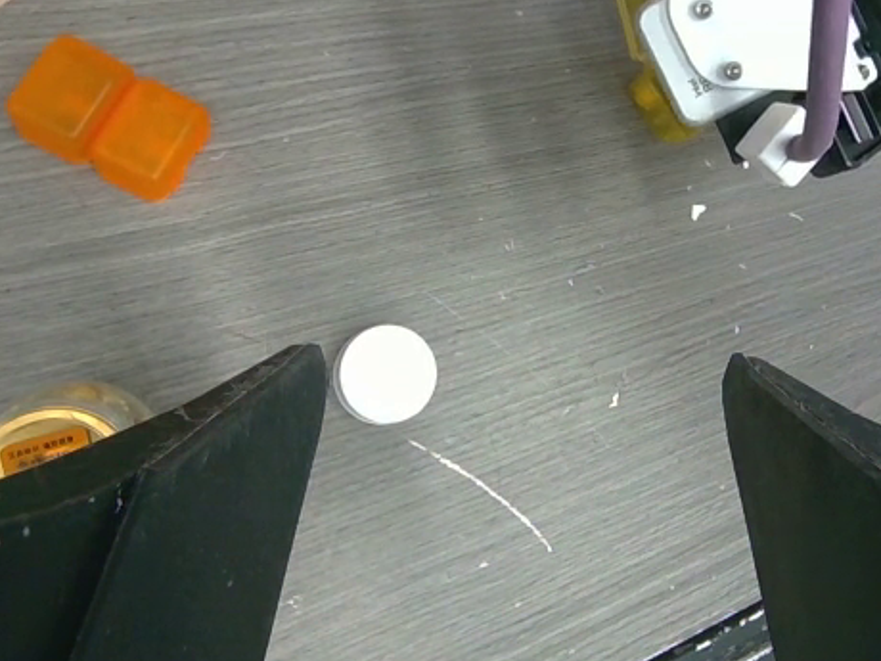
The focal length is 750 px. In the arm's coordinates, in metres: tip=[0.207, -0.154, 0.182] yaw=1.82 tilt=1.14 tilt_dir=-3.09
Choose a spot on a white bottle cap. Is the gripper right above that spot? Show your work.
White bottle cap: pixel (385, 372)
Going straight down, the gripper lands at: (362, 401)
Gap right in the picture: about 0.008 m
Gap up in the picture: about 0.012 m
Picture right, in the arm's axes = (cos(yaw), sin(yaw)) = (cos(1.82), sin(1.82)) = (-0.247, 0.969)
Picture up, in the arm's axes = (-sin(yaw), cos(yaw)) = (-0.969, -0.247)
Move = gap right * picture right + gap up * picture up = 0.008 * (-0.247, 0.969) + 0.012 * (-0.969, -0.247) = (-0.014, 0.005) m
Target = tip + move = (0.207, -0.154) + (-0.014, 0.005) = (0.193, -0.149) m
Length of the move = sqrt((-0.014)^2 + 0.005^2) = 0.015 m
Lined up (within 0.02 m)? 0.015 < 0.02, so yes
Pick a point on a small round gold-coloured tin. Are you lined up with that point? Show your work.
Small round gold-coloured tin: pixel (58, 420)
Going straight down, the gripper lands at: (362, 401)
Gap right in the picture: about -0.089 m
Gap up in the picture: about -0.010 m
Picture right, in the arm's axes = (cos(yaw), sin(yaw)) = (cos(1.82), sin(1.82)) = (-0.247, 0.969)
Picture up, in the arm's axes = (-sin(yaw), cos(yaw)) = (-0.969, -0.247)
Move = gap right * picture right + gap up * picture up = -0.089 * (-0.247, 0.969) + (-0.010) * (-0.969, -0.247) = (0.032, -0.084) m
Target = tip + move = (0.207, -0.154) + (0.032, -0.084) = (0.239, -0.238) m
Length of the move = sqrt(0.032^2 + (-0.084)^2) = 0.090 m
Lined up (within 0.02 m)? 0.090 >= 0.02, so no
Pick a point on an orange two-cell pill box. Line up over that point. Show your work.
Orange two-cell pill box: pixel (79, 104)
Going straight down, the gripper lands at: (362, 401)
Gap right in the picture: about -0.106 m
Gap up in the picture: about 0.097 m
Picture right, in the arm's axes = (cos(yaw), sin(yaw)) = (cos(1.82), sin(1.82)) = (-0.247, 0.969)
Picture up, in the arm's axes = (-sin(yaw), cos(yaw)) = (-0.969, -0.247)
Move = gap right * picture right + gap up * picture up = -0.106 * (-0.247, 0.969) + 0.097 * (-0.969, -0.247) = (-0.068, -0.127) m
Target = tip + move = (0.207, -0.154) + (-0.068, -0.127) = (0.139, -0.281) m
Length of the move = sqrt((-0.068)^2 + (-0.127)^2) = 0.144 m
Lined up before the move (within 0.02 m)? 0.144 >= 0.02, so no
